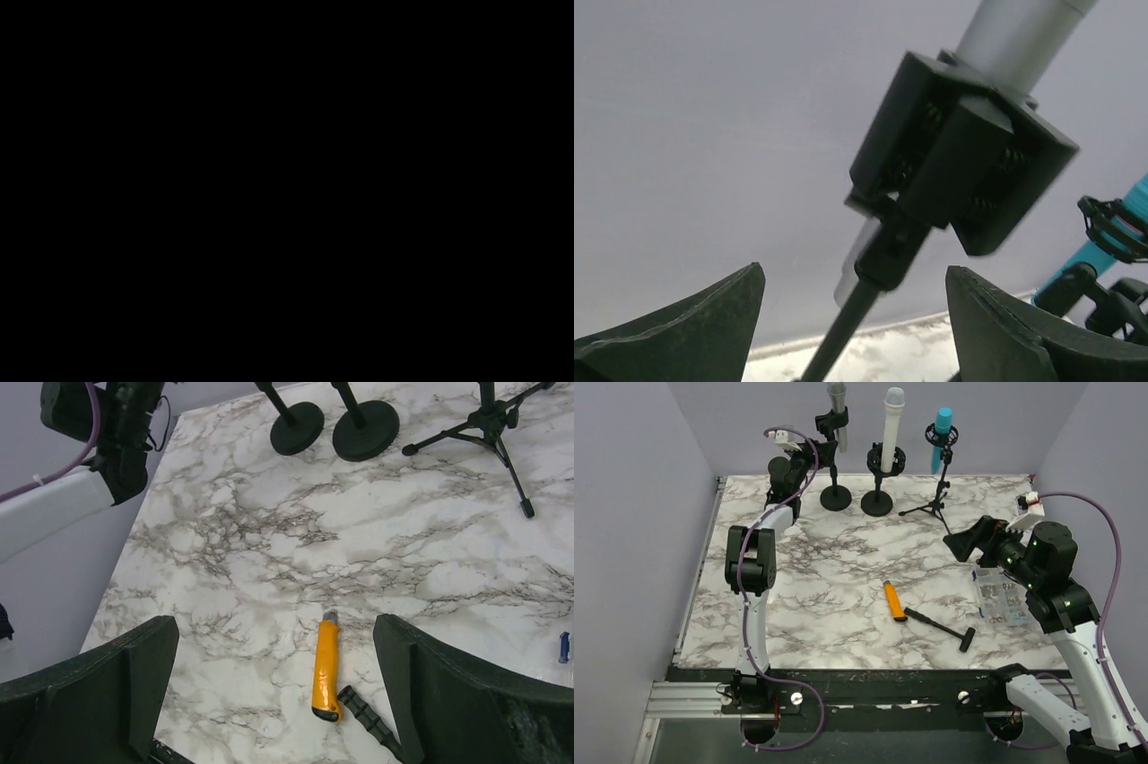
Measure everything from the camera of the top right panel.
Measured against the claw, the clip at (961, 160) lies right.
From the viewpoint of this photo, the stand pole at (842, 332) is 17.2cm away.
